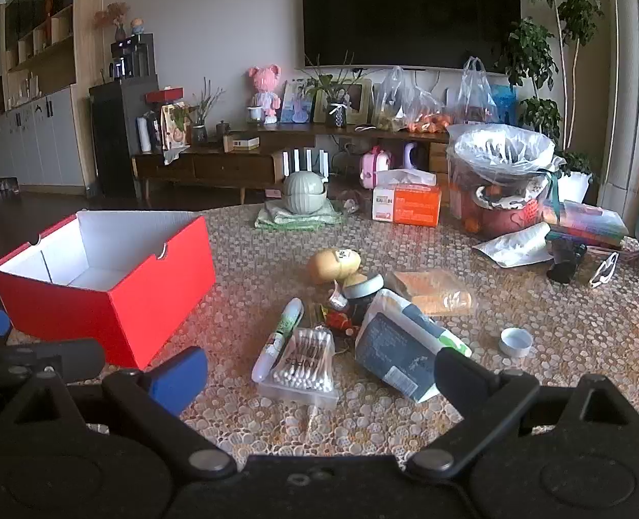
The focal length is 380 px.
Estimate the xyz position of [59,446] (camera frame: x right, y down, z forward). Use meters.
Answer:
(-0.047, 0.033, 0.050)

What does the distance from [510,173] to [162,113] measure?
228.3 centimetres

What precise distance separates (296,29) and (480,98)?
1130 mm

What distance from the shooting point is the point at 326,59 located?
193.6cm

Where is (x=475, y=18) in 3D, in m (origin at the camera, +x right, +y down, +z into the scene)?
(0.780, -1.213, 1.512)

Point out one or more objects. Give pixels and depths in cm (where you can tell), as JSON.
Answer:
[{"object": "dark wipes pack", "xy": [395, 347], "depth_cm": 35.5}, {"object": "white tube", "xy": [277, 340], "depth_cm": 40.7}, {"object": "empty red box", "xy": [127, 291], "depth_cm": 35.5}, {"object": "small white cap", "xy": [516, 342], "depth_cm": 39.5}, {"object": "yellow-brown toy", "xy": [334, 263], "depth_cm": 51.6}, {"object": "dark jar", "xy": [362, 294]}]

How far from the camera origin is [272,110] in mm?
2180

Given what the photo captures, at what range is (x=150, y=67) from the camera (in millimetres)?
2400

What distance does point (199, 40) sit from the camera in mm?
2209

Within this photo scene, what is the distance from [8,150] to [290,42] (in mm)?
3542

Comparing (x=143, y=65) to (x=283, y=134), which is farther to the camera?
(x=143, y=65)

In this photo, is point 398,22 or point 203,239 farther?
point 398,22

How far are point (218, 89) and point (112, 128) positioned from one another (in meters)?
0.856

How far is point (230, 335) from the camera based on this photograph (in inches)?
17.38

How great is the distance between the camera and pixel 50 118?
261.1cm

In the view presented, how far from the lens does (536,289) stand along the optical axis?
1.651ft

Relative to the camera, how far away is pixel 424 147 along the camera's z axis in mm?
1765

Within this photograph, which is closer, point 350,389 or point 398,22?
point 350,389
